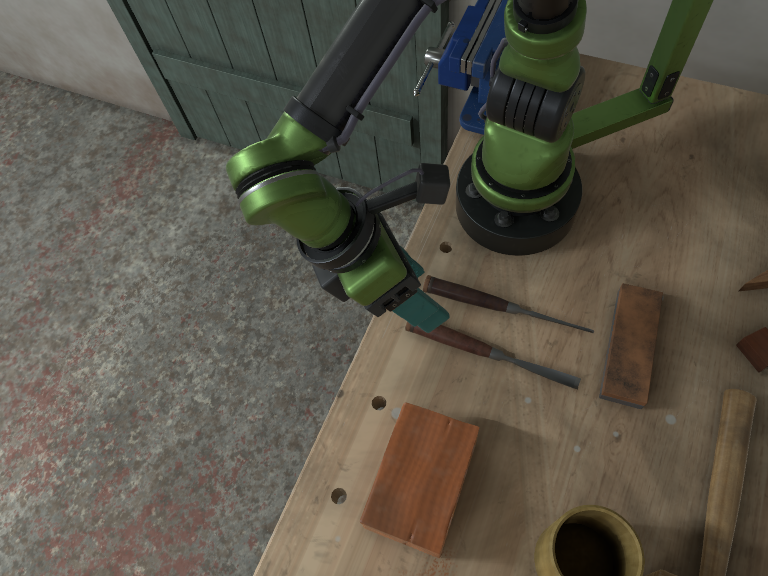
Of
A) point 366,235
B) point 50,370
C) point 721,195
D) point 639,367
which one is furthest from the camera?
point 50,370

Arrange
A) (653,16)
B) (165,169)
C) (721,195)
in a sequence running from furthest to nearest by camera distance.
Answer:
(165,169), (653,16), (721,195)

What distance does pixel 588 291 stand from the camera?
831 mm

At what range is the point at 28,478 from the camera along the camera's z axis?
167.7 cm

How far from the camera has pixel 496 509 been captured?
716mm

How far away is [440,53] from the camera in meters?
0.967

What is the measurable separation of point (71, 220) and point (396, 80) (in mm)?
1208

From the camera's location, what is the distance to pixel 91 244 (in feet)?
6.589

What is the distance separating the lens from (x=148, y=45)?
1.818 metres

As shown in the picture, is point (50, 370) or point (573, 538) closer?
point (573, 538)

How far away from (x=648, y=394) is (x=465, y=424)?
0.222 metres

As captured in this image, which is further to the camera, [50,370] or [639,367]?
[50,370]

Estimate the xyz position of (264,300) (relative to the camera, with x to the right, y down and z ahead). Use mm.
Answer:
(-353, 37, 1865)

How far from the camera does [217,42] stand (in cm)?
168.3

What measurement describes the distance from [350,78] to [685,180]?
654 mm

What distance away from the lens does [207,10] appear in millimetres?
1589

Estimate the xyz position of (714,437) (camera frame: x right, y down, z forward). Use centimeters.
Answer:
(38.4, 17.4, 73.3)

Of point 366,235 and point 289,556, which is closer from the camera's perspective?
point 366,235

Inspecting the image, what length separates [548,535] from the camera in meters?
0.616

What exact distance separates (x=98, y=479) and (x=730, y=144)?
5.327ft

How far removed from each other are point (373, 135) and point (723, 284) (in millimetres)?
1101

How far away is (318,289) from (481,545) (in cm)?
123.7

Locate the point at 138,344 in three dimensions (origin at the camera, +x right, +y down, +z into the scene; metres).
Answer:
(-0.713, 0.164, 1.832)
